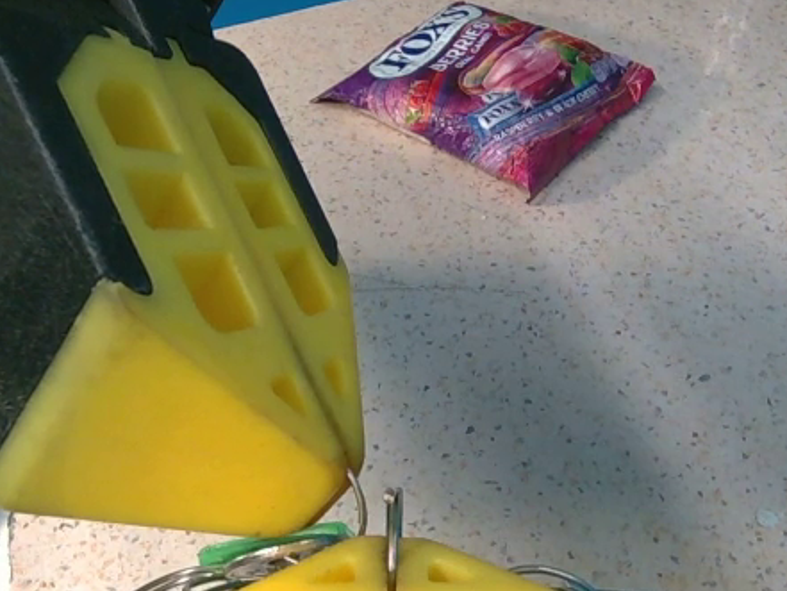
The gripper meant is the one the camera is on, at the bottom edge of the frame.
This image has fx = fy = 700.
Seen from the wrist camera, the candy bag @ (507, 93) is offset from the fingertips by 7 cm to the right.
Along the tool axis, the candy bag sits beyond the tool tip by 34 cm.
